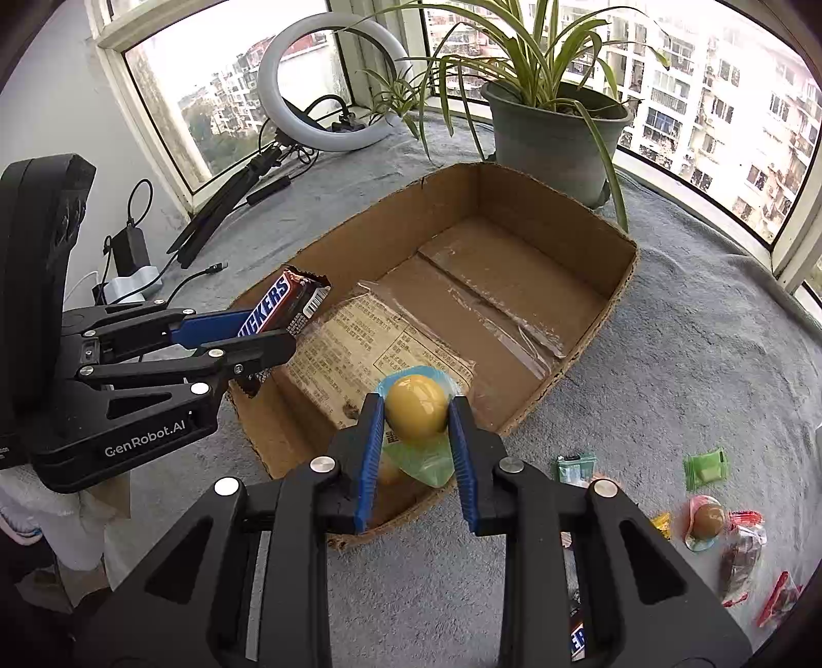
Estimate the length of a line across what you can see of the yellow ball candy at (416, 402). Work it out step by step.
True size ≈ 2.6 cm
Edges: (416, 374), (416, 440)
Apparent size = 440 − 374 = 66 px
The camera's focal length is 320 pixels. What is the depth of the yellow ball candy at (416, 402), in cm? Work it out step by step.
Depth = focal length × true size ÷ apparent size = 320 × 2.6 ÷ 66 = 12.6 cm
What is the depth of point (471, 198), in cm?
27.6
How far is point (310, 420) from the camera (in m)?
0.199
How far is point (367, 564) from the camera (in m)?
0.148
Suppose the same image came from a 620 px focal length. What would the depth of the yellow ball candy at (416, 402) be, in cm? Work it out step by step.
Depth = focal length × true size ÷ apparent size = 620 × 2.6 ÷ 66 = 24.4 cm
